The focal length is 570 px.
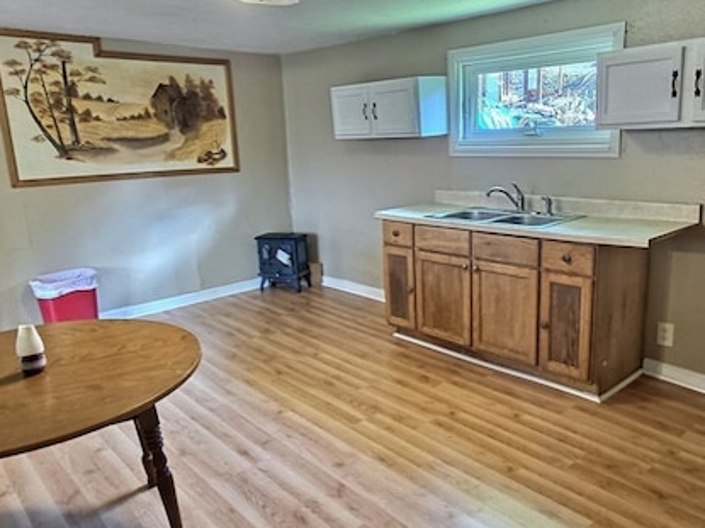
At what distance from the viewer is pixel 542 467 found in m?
2.43

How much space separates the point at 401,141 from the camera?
15.1ft

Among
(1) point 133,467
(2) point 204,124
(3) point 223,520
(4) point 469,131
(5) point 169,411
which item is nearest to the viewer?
(3) point 223,520

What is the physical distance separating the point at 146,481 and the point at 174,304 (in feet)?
9.08

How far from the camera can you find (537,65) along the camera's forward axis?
358cm

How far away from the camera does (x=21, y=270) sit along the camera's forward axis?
437cm

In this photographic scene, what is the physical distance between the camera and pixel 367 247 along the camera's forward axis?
509cm

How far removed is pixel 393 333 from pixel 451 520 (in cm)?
207

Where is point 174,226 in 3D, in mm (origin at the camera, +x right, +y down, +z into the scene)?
(-1520, -317, 5070)

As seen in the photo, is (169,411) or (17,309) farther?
(17,309)

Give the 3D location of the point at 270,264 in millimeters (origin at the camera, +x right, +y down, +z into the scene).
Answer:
(-754, 4, 5471)

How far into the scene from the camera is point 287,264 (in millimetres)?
5396

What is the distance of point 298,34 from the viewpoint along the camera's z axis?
438 cm

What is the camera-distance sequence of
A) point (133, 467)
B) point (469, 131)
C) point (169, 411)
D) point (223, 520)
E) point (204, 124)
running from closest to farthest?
point (223, 520) → point (133, 467) → point (169, 411) → point (469, 131) → point (204, 124)

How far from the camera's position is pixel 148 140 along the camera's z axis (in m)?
4.83

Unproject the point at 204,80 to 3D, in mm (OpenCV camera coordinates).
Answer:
(-1249, -1564, 5044)

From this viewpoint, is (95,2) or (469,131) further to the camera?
(469,131)

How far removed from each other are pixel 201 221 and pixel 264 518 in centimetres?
343

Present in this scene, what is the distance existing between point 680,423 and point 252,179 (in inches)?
161

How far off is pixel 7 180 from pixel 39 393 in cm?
303

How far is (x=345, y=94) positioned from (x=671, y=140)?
2508 millimetres

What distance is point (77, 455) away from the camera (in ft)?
9.14

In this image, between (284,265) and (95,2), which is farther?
(284,265)
